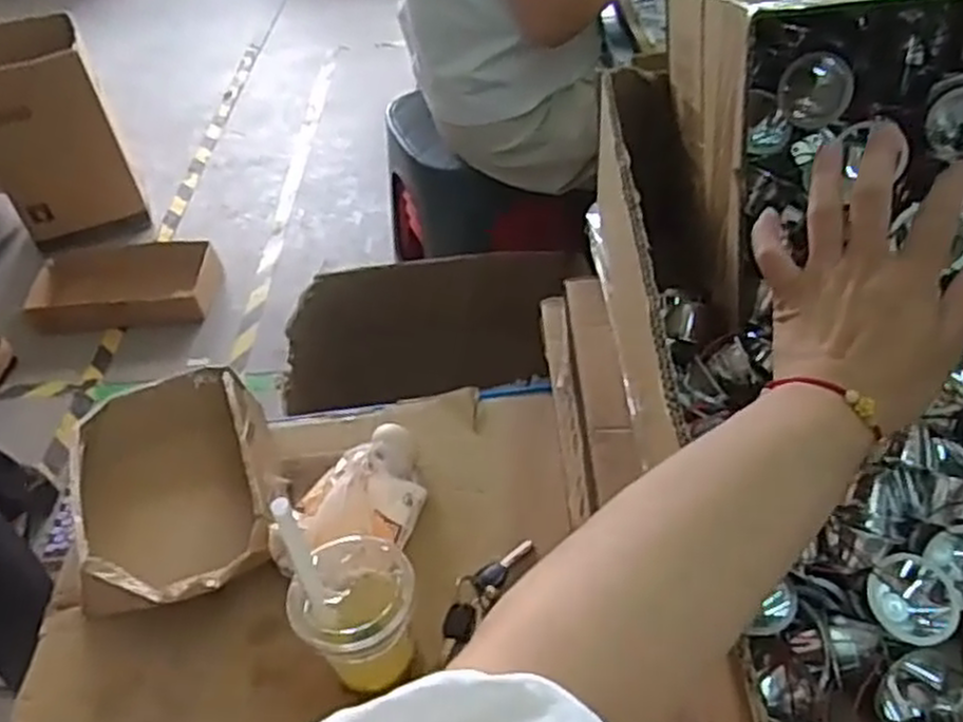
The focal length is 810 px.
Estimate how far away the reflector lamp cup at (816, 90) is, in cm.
49.3
